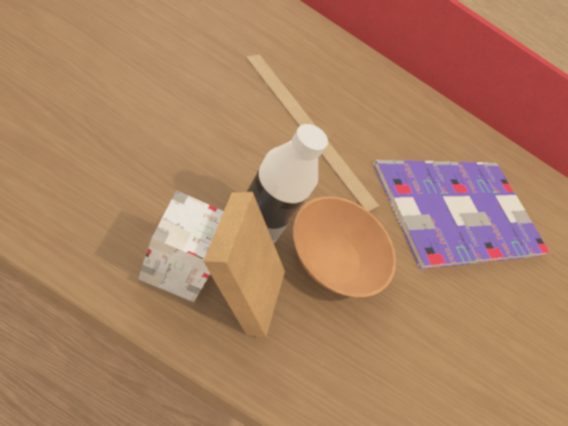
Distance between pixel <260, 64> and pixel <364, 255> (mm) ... 329
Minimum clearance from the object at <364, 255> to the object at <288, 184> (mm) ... 6
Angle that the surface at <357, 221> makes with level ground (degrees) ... 53
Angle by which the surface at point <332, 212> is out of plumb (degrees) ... 39
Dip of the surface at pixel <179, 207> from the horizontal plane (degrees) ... 0
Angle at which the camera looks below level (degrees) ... 49
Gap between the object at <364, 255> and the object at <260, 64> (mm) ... 42
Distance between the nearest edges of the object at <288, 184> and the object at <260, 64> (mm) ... 129
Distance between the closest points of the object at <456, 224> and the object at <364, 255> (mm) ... 63
